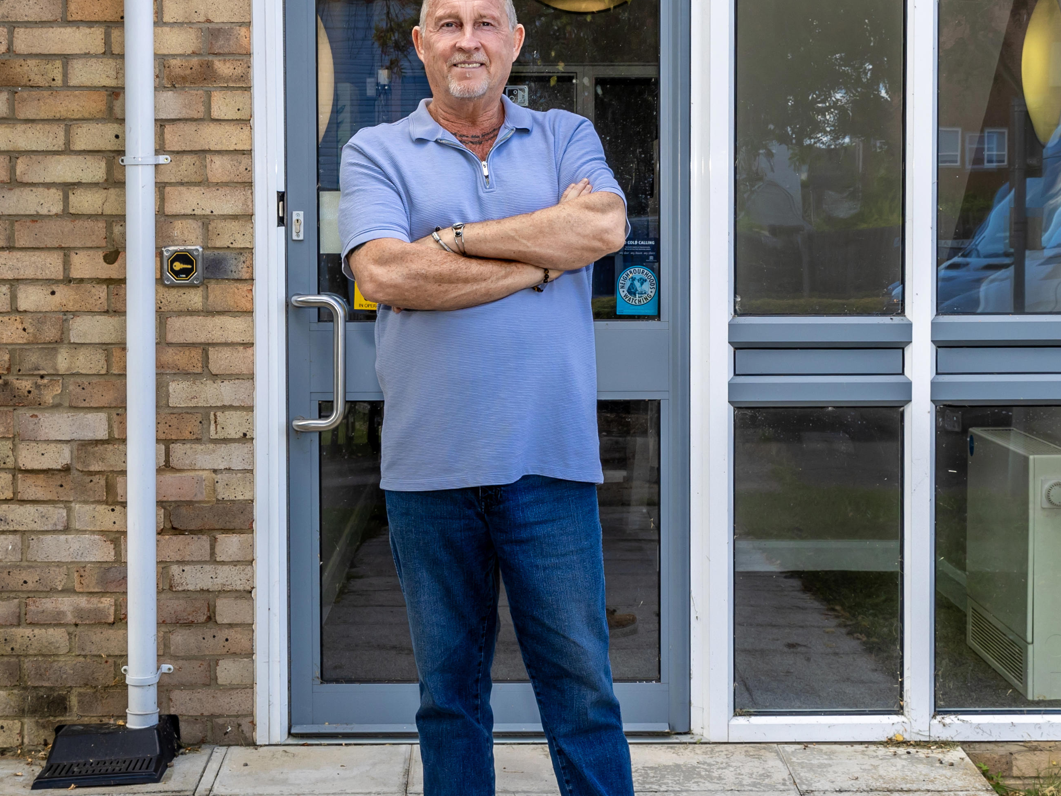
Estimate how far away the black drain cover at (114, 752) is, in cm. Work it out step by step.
Edges: (48, 753), (179, 747)
Physical size ≈ 34.0 cm
Apparent size = sqrt((179 - 48)^2 + (753 - 747)^2) = 131 px
Focal length ≈ 1230 px
Depth = focal length * physical size / apparent size = 1230 * 34.0 / 131 = 319.2 cm
